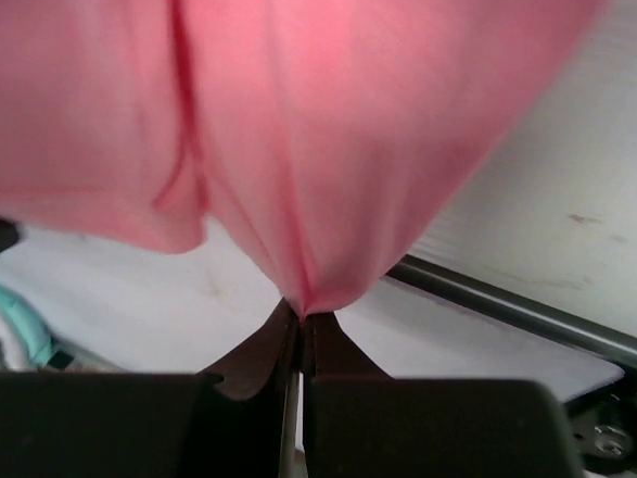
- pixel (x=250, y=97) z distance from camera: 119 millimeters
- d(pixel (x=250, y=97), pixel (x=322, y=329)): 66 millimeters
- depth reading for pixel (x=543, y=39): 91 millimeters
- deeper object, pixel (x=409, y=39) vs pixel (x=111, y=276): pixel (x=111, y=276)
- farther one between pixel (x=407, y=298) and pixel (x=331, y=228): pixel (x=407, y=298)
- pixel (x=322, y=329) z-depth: 104 millimeters
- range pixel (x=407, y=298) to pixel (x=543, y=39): 111 millimeters
